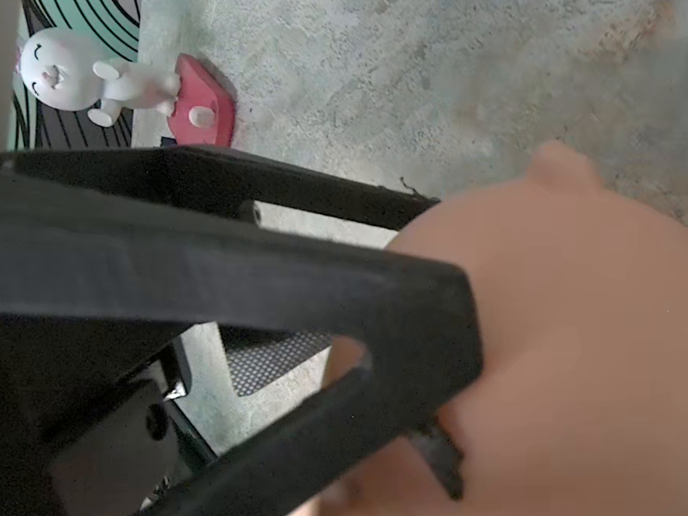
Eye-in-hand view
the white bunny toy at (x=78, y=78) z distance from camera: 374 mm
sensor-to-surface at (x=672, y=61) distance: 132 mm
the surface at (x=505, y=156) distance to camera: 183 mm
range delta the surface at (x=550, y=135) minus the surface at (x=292, y=245): 96 mm
distance between the white bunny toy at (x=78, y=78) and the surface at (x=550, y=135): 303 mm
farther of the surface at (x=399, y=4) and the surface at (x=364, y=422): the surface at (x=399, y=4)
